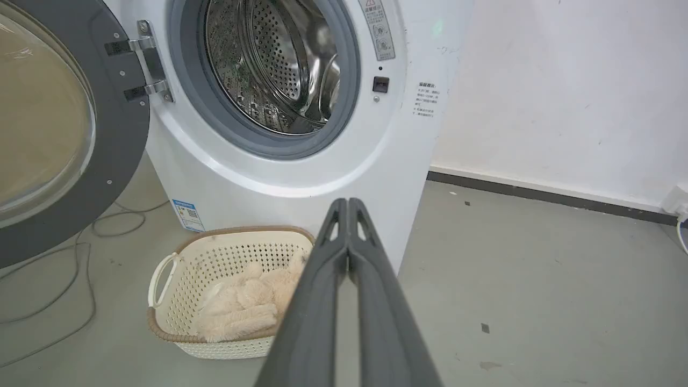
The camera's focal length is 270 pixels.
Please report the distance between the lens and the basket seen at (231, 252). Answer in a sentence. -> Seen from the camera, the basket seen at (231, 252) lies at a depth of 63.2 cm.
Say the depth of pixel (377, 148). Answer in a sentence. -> Pixel (377, 148) sits 46.0 cm from the camera.
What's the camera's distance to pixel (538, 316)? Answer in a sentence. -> Seen from the camera, pixel (538, 316) lies at a depth of 62.9 cm.
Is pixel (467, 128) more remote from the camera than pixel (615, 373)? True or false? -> true
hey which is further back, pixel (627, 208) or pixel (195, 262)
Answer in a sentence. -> For pixel (627, 208) versus pixel (195, 262), the deeper object is pixel (627, 208).
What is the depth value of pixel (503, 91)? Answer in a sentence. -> The camera's distance to pixel (503, 91) comes out to 80.4 cm.
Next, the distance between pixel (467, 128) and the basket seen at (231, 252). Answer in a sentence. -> The distance of pixel (467, 128) from the basket seen at (231, 252) is about 83.5 cm.
